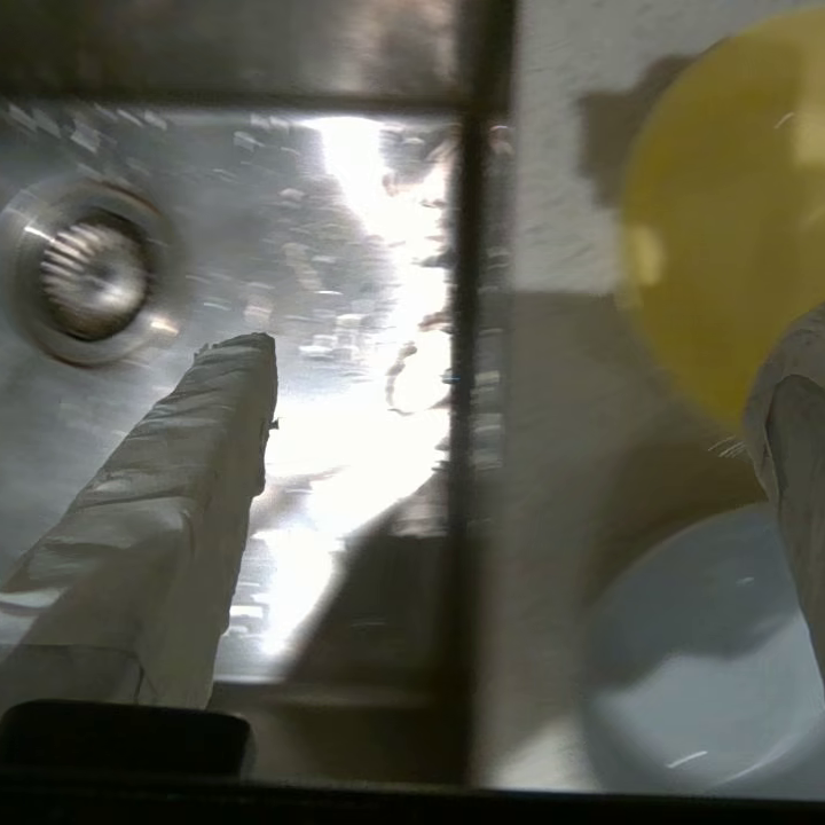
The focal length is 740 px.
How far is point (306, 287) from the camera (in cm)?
48.5
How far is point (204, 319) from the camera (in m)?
0.489
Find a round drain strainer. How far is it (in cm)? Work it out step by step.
Pixel: (83, 238)
Opposite edges: (66, 182), (113, 359)
Size in the image = sqrt((113 - 66)^2 + (359 - 182)^2) = 183 px
Physical size: about 12.0 cm
Depth = focal length * physical size / size in the image = 740 * 12.0 / 183 = 48.5 cm
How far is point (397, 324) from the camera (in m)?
0.484
